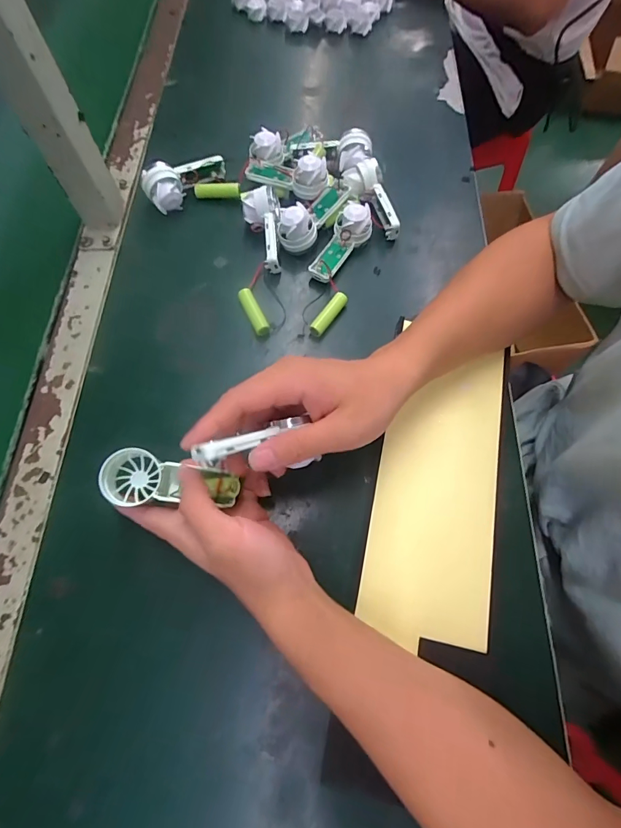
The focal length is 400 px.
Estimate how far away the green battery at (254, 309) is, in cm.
39.7
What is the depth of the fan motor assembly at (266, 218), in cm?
42.0
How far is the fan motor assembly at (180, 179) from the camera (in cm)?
44.0
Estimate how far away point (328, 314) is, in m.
0.393
